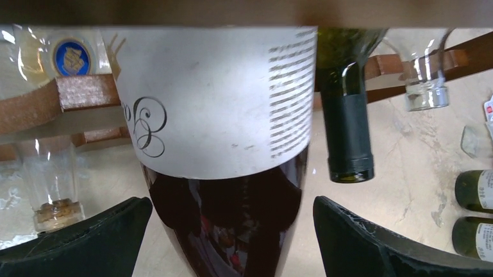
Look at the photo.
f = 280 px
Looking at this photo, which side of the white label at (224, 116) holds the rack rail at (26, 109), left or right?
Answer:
left
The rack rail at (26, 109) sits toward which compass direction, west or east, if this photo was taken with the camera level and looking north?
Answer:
west
